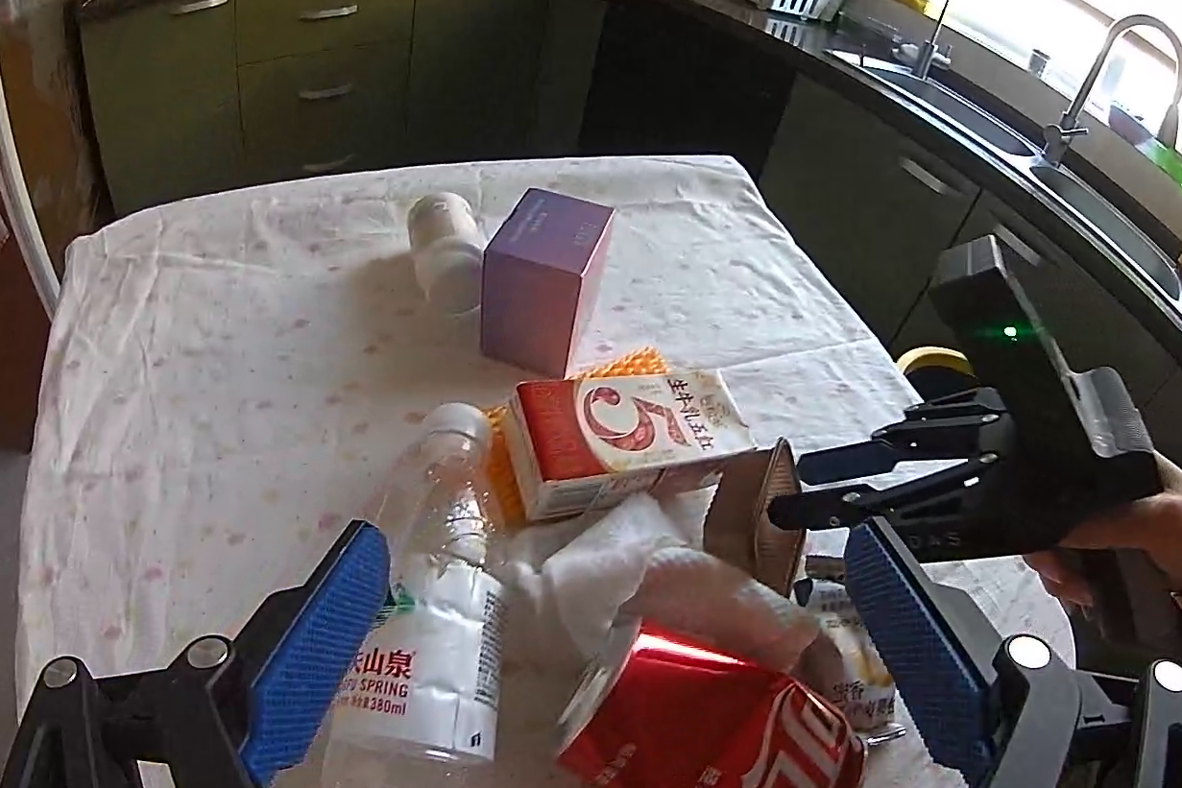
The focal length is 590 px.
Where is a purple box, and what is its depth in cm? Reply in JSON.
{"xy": [542, 264], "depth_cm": 29.4}
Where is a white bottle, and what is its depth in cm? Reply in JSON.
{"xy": [414, 710], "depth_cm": 15.3}
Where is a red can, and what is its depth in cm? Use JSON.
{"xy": [712, 740], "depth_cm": 17.2}
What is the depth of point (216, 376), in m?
0.29
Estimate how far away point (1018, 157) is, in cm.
80.1
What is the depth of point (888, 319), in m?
0.95
